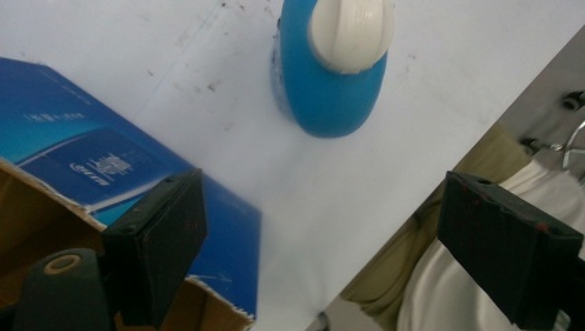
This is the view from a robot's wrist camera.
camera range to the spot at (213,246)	0.204m
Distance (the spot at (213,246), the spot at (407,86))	0.265m
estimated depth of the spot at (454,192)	0.092m
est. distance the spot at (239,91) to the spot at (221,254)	0.167m
